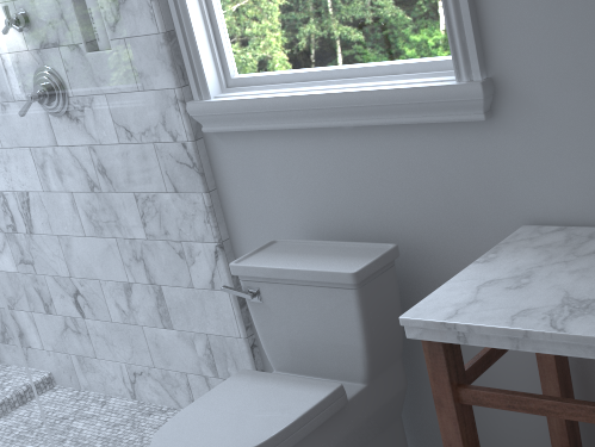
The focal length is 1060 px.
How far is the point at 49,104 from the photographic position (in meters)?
5.70

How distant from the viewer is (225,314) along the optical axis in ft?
19.0

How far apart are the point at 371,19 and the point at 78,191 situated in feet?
31.0

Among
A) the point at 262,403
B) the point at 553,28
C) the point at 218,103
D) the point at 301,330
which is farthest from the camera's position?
the point at 218,103

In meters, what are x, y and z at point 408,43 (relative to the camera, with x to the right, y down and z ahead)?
(1.51, -2.45, 14.38)

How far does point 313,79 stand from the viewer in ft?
9.45

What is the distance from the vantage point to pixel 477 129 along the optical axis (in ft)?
8.34

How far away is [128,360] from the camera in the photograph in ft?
18.5

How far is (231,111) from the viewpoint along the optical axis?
3.00 m

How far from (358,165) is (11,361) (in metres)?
3.49

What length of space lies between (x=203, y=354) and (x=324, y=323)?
3.07 metres

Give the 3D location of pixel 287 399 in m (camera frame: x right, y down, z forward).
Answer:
(-0.02, 0.44, 2.63)

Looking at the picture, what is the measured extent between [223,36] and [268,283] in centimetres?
74

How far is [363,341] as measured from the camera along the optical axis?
2.68 metres

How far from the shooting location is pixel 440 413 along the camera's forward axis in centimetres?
223

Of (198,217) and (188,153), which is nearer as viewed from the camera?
(188,153)

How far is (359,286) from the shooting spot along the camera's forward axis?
2634mm

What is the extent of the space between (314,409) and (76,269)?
3267 millimetres

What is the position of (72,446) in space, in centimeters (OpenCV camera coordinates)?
(-108, 107, 518)

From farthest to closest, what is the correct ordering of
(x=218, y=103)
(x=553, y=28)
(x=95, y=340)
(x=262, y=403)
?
(x=95, y=340) → (x=218, y=103) → (x=262, y=403) → (x=553, y=28)

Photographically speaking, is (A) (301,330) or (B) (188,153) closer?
(A) (301,330)

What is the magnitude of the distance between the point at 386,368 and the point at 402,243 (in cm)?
34

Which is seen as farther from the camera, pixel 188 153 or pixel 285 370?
pixel 188 153
